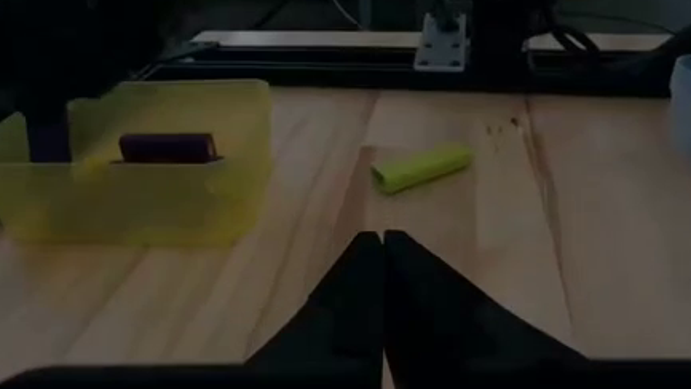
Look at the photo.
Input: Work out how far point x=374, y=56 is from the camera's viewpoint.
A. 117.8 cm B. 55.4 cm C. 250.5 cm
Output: B
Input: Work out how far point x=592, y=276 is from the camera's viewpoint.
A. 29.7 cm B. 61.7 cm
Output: A
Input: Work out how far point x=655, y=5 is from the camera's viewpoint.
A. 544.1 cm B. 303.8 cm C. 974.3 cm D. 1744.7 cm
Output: B
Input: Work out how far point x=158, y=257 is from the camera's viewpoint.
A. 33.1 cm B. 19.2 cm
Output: A
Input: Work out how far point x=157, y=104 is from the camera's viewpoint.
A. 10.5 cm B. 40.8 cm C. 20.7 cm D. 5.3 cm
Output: B
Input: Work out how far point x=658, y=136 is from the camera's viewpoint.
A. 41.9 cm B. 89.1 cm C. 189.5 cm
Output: A
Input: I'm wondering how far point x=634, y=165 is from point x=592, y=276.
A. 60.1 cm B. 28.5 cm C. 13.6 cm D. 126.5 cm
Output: C
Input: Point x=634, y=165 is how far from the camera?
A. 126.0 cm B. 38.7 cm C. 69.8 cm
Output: B
